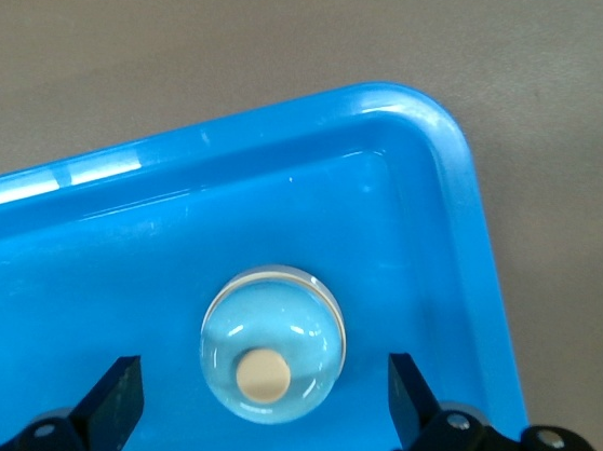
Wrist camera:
Prompt: In the wrist view, how should the gripper be shifted to sit in line with the blue bell near (271, 357)?
Response: Right: 0.3 cm, then up: 0.8 cm.

